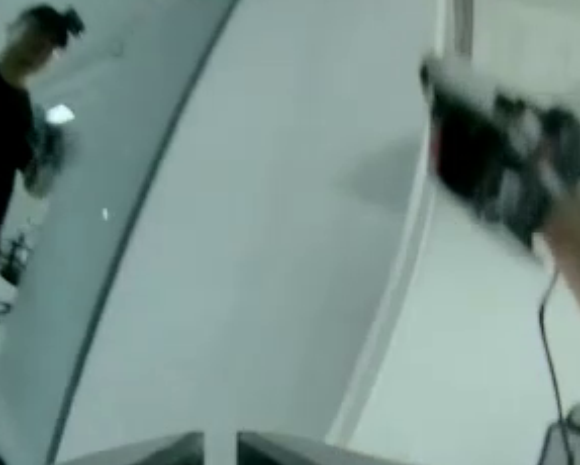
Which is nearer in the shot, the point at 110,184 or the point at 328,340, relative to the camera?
the point at 328,340

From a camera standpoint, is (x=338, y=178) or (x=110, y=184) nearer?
(x=338, y=178)

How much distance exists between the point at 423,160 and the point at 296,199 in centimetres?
14.0

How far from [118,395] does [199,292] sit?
182 millimetres

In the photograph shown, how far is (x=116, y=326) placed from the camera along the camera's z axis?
35.6cm

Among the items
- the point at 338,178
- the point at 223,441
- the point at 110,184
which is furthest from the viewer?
the point at 110,184

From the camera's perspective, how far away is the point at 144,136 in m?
0.484

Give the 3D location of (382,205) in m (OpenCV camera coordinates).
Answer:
(0.092, -0.028, 0.311)

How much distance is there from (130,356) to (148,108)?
43.9 cm

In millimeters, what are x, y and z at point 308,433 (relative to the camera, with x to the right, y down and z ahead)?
(25, 181, 247)

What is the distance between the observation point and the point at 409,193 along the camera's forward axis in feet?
1.014

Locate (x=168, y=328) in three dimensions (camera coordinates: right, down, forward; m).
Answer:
(-0.142, 0.114, 0.328)

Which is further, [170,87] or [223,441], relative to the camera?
[170,87]

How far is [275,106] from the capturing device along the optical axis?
39.8 centimetres

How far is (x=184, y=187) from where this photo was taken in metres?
0.403

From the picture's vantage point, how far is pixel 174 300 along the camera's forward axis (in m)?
0.341

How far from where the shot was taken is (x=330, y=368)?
266mm

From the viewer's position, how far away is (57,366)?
365mm

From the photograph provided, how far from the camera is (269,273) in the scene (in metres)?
0.317

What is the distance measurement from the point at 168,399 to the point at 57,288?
33.4 cm

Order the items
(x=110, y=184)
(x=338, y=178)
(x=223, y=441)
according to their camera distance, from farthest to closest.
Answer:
(x=110, y=184) → (x=338, y=178) → (x=223, y=441)

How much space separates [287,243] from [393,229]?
0.104 metres

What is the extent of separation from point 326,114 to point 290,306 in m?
0.228
